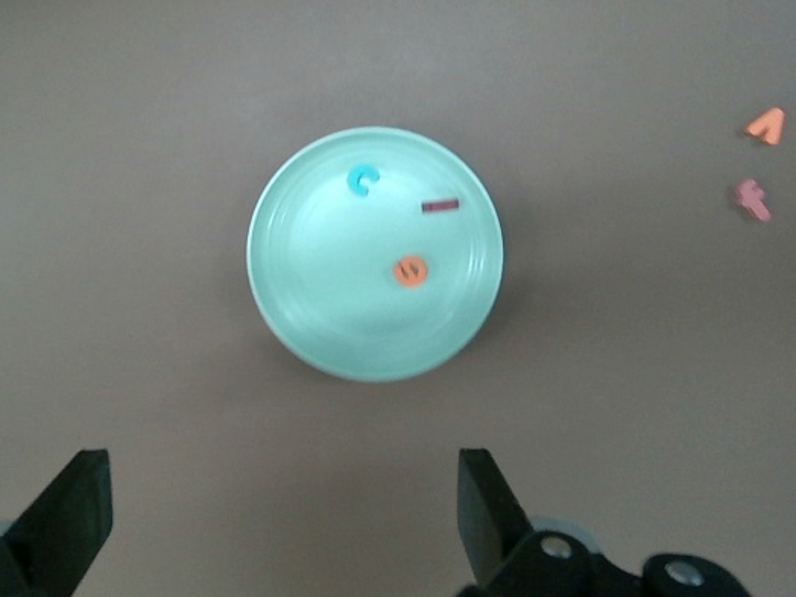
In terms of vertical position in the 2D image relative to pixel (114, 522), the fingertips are further up.
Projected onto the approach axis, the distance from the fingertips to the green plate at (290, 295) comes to 315 millimeters.
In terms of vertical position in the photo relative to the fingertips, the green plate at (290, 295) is further up.
